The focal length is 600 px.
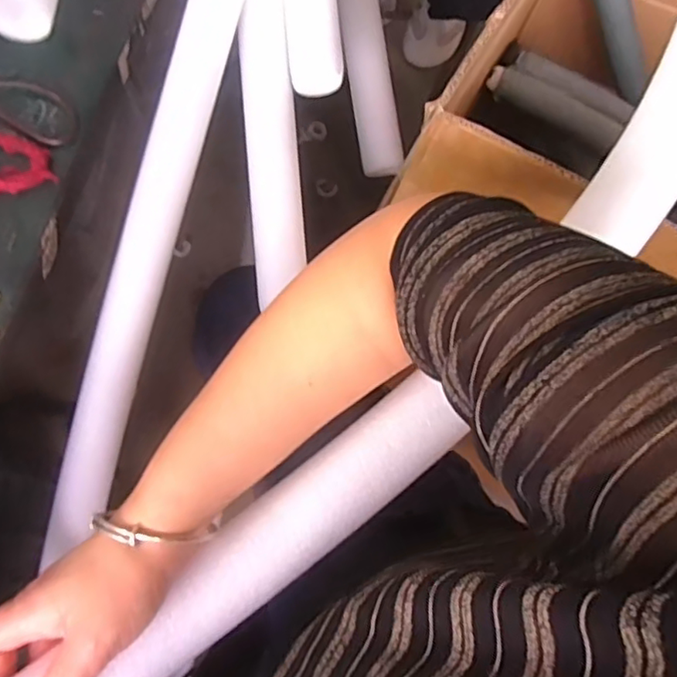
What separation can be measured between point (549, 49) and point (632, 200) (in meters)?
0.74

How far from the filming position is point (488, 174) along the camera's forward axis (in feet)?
1.43

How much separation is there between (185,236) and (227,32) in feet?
2.36

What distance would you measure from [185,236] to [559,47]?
724 millimetres

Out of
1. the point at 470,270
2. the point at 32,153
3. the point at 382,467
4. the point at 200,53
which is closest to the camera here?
the point at 470,270

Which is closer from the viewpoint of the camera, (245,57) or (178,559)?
(178,559)

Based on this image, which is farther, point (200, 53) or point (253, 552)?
point (200, 53)

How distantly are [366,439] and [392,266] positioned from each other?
0.10 meters

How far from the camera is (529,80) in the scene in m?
0.85

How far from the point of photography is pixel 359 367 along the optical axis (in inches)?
12.43

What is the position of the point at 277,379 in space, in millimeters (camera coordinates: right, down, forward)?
(-34, 20, 305)

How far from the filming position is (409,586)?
0.795 feet

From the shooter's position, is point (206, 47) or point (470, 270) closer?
point (470, 270)

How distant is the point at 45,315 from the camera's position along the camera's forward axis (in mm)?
874

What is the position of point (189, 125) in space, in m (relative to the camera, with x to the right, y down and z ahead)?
(-0.124, -0.175, 0.462)

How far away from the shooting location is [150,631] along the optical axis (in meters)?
0.31

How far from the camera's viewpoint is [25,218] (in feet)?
1.34

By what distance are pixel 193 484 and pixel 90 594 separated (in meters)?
0.07

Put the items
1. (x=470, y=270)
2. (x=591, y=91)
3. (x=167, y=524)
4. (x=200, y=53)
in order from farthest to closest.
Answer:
1. (x=591, y=91)
2. (x=200, y=53)
3. (x=167, y=524)
4. (x=470, y=270)

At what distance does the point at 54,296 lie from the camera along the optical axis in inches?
34.70

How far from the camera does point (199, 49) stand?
0.46 m

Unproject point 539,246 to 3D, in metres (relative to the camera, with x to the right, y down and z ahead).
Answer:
(0.076, -0.038, 0.253)
